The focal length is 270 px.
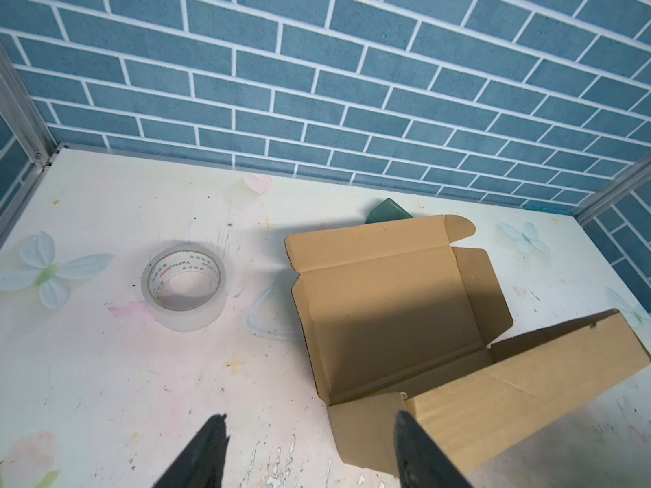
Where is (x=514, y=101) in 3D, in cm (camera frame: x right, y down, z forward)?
(33.2, -23.3, 53.2)

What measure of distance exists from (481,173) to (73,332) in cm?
77.3

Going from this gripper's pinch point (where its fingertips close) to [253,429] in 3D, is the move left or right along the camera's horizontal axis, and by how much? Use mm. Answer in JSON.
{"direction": "left", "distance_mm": 73}

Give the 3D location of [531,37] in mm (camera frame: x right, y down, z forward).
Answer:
(304, -285, 458)

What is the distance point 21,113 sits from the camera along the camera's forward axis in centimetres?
40.4

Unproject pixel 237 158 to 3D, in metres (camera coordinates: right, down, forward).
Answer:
(-0.176, -0.155, 0.543)

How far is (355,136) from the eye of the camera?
1.782ft

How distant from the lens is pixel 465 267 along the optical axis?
47.4cm

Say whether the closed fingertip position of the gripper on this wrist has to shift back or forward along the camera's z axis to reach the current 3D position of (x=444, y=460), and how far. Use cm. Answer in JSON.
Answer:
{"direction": "back", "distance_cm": 2.0}

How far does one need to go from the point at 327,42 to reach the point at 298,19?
0.05m

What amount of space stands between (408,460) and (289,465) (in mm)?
265

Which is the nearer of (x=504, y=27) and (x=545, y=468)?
(x=545, y=468)

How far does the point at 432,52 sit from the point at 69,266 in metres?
0.58

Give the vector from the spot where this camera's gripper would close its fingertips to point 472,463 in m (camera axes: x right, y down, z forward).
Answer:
(0.106, 0.080, 0.091)

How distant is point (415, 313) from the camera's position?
0.42 m

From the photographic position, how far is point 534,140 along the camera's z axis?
60.4 centimetres

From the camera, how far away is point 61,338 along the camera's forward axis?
0.28 metres

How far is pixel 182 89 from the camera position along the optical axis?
437 millimetres

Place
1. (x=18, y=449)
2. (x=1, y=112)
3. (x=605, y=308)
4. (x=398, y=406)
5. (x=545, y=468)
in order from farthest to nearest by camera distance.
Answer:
1. (x=605, y=308)
2. (x=1, y=112)
3. (x=545, y=468)
4. (x=18, y=449)
5. (x=398, y=406)

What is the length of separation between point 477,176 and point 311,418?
60.0 centimetres

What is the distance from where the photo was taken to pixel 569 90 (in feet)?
1.75

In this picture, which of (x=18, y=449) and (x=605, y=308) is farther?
(x=605, y=308)

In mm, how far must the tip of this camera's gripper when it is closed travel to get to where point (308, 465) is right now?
252

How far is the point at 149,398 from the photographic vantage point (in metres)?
0.27

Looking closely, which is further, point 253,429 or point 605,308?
point 605,308

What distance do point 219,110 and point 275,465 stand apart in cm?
48.9

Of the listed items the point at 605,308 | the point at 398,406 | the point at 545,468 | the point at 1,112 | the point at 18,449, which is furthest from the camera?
the point at 605,308
